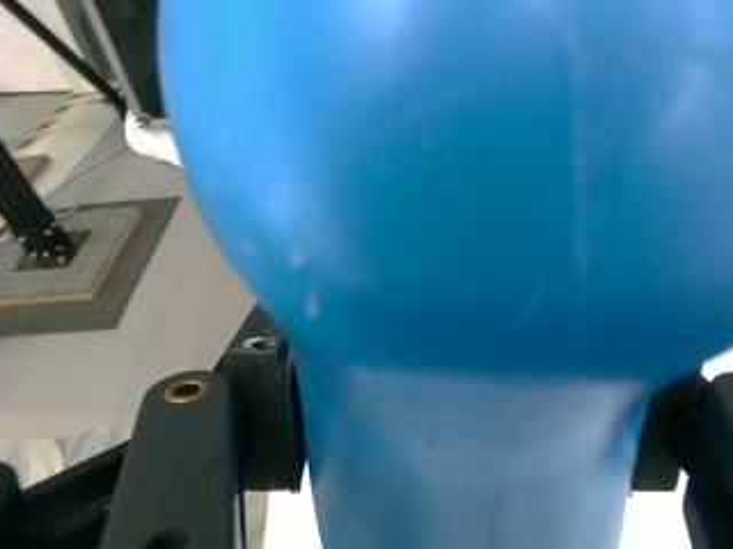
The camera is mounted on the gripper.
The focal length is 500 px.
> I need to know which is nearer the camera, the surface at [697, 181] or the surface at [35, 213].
surface at [697, 181]
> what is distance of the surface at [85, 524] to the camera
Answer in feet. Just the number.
0.2
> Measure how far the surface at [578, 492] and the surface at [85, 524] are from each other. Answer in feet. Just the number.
0.2
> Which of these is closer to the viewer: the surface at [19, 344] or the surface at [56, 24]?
surface at [19, 344]
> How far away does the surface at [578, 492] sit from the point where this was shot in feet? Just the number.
0.2
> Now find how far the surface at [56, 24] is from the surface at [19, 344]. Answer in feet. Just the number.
5.3
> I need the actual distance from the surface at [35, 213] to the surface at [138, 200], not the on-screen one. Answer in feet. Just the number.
1.3
